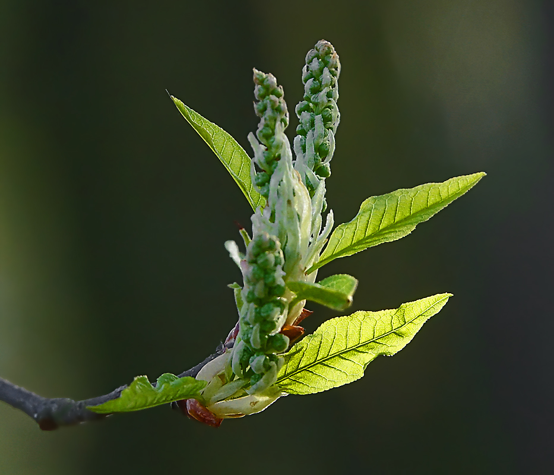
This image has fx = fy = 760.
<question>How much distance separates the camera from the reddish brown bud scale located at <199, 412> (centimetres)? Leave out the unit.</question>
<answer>10.0</answer>
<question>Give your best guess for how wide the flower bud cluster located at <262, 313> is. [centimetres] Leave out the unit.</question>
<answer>0.5</answer>
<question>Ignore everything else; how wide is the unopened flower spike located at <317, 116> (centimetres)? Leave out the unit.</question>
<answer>0.6</answer>
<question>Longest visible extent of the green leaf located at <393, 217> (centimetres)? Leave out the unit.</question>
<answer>2.5</answer>
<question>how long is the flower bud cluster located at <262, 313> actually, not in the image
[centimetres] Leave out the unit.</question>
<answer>1.9</answer>
